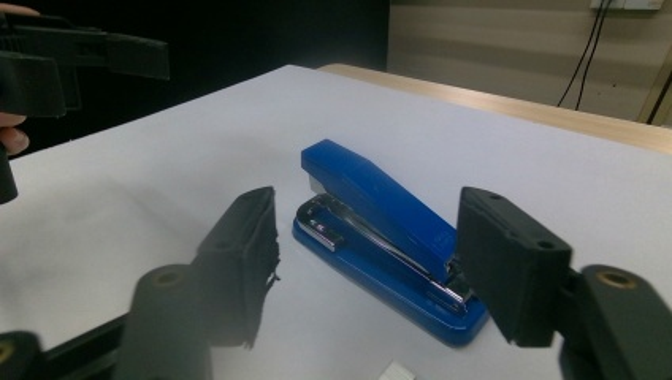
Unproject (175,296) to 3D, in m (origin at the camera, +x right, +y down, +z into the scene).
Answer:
(-0.028, 0.019, 0.061)

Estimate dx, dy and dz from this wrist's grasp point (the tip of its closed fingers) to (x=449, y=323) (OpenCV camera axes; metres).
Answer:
(0.046, 0.056, 0.052)

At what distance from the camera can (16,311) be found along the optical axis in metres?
0.208

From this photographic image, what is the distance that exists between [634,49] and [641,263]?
1.252 meters

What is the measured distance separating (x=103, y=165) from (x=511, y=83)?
4.521 feet

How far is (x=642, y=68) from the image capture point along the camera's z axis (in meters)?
1.074

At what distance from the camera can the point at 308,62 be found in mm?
1009

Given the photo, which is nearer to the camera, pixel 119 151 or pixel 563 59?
pixel 119 151

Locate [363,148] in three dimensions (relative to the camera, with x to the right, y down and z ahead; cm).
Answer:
(2.8, -4.1, 32.8)

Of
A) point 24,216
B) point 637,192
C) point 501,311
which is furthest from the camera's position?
point 24,216

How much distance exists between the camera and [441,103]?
0.392 metres

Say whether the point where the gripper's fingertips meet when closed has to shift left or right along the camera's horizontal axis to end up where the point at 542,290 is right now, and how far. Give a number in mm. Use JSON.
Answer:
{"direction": "right", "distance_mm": 33}

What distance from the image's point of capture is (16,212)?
0.961 feet

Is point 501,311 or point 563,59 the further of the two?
point 563,59

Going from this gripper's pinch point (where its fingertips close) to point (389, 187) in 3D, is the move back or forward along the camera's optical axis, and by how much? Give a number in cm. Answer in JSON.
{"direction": "forward", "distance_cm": 7.8}

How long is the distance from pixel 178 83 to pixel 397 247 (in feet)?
2.404

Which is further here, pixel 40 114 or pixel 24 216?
pixel 24 216

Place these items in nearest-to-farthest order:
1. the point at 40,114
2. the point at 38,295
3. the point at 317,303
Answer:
1. the point at 40,114
2. the point at 317,303
3. the point at 38,295

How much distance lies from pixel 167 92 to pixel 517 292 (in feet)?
2.693

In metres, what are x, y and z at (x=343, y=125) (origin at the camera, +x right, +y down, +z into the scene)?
(0.009, -0.070, 0.370)

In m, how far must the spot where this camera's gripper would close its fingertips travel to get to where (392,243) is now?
0.084

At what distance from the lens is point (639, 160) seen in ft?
0.888

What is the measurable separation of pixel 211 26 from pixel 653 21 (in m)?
1.248

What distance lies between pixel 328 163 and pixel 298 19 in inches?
33.74

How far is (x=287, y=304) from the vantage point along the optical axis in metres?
0.194

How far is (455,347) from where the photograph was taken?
6.50 inches

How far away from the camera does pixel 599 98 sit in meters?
1.174
